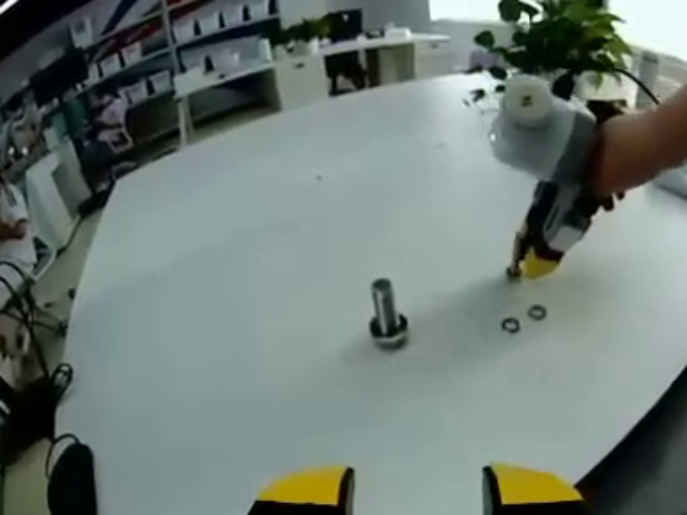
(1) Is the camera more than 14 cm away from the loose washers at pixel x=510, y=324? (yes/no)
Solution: yes
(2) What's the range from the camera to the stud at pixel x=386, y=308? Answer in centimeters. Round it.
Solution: 32
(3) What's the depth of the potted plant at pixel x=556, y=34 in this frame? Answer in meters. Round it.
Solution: 0.70
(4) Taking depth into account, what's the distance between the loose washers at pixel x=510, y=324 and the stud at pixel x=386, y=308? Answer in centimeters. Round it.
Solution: 13
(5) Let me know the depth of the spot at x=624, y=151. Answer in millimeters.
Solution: 217
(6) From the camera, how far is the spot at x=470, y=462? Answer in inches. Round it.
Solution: 9
